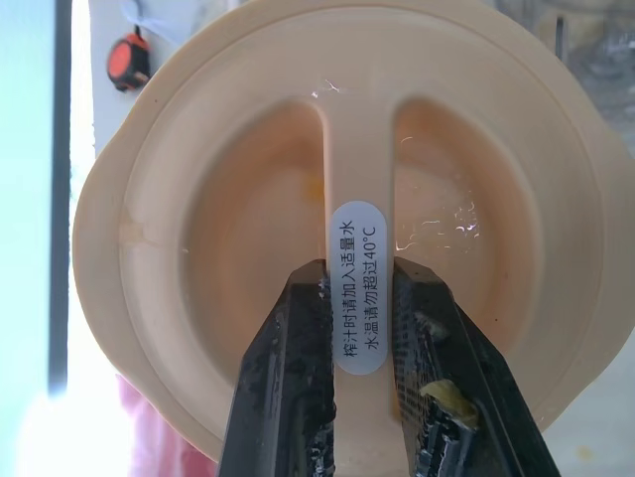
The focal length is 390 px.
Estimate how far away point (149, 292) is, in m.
0.099
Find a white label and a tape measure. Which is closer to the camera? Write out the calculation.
White label: at (358, 245), depth ~ 8.8 cm
Tape measure: at (135, 62), depth ~ 47.7 cm
Compare the depths: 8.8 < 47.7
Closer to the camera: white label
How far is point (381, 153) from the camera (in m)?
0.091
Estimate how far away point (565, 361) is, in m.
0.100
